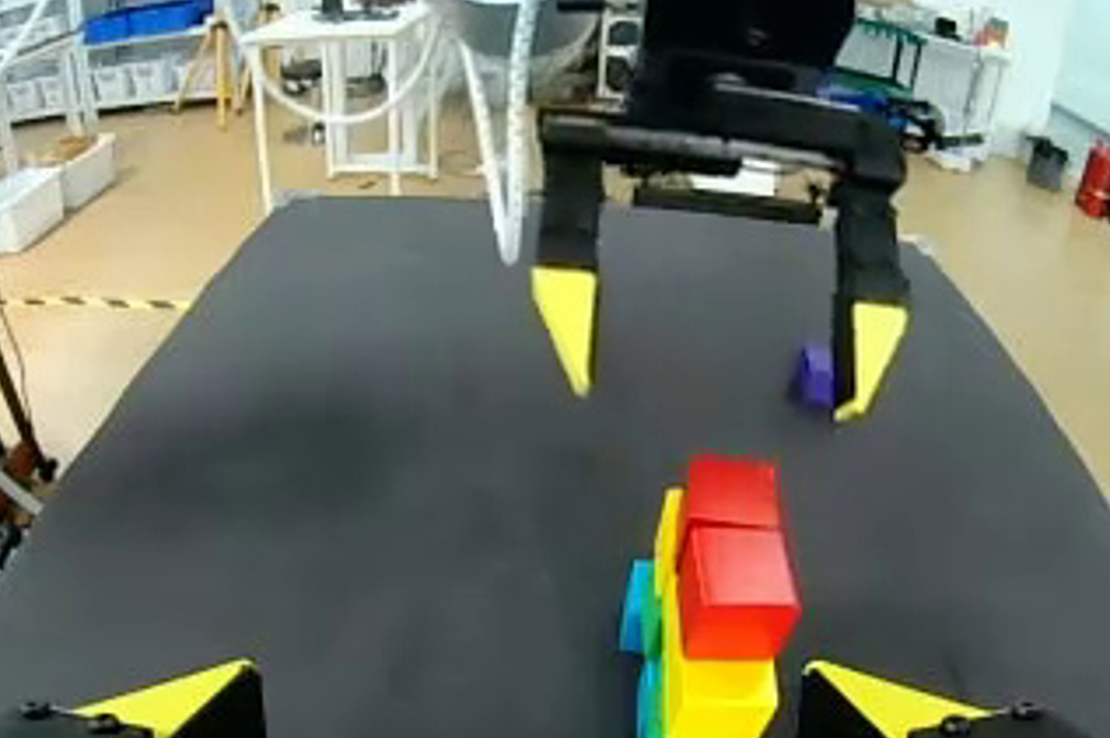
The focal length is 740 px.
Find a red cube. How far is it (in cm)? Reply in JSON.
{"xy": [733, 578], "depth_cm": 20.7}
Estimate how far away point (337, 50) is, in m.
2.545
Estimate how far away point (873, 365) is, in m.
0.230
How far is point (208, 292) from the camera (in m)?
0.557
